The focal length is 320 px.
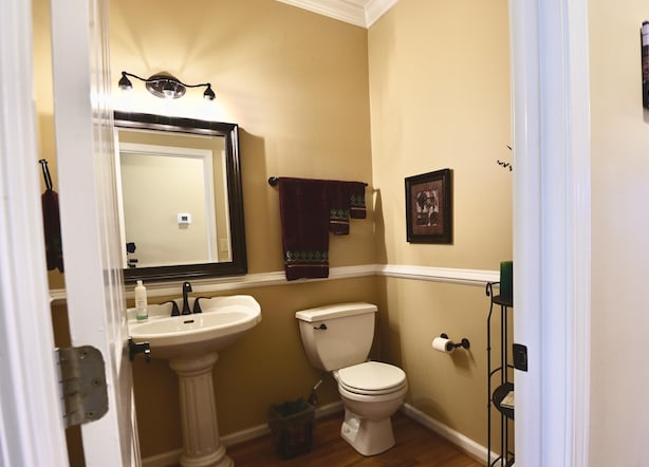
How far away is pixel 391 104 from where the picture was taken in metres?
2.27

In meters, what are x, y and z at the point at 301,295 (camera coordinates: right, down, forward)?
(-0.16, 0.42, 2.21)

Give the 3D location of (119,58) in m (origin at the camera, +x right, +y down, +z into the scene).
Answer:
(-1.08, -0.92, 1.69)

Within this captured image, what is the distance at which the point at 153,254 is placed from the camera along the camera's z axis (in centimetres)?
180

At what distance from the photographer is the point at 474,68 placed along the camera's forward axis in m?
1.71

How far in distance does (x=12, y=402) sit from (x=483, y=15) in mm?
2153

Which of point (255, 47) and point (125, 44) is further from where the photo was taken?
point (255, 47)

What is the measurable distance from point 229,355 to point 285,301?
469mm

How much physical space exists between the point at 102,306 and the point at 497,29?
1.96 meters

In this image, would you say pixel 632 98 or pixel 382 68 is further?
pixel 382 68

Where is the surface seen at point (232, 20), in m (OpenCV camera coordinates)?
(-0.57, -1.32, 1.99)

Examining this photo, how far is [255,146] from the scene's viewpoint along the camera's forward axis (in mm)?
2071

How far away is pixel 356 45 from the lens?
2420mm

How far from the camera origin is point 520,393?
787mm

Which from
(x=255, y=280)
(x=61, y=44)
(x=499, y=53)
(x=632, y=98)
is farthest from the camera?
(x=255, y=280)

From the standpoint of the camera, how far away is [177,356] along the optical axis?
5.04ft

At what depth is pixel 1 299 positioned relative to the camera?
327 millimetres

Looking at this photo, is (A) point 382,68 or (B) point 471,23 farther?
(A) point 382,68

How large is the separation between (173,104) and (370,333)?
1893 millimetres

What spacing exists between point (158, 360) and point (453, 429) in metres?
1.74

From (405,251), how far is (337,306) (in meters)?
0.60

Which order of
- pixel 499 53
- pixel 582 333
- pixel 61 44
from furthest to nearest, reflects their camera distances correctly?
pixel 499 53 → pixel 582 333 → pixel 61 44

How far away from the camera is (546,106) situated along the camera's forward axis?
0.72 meters
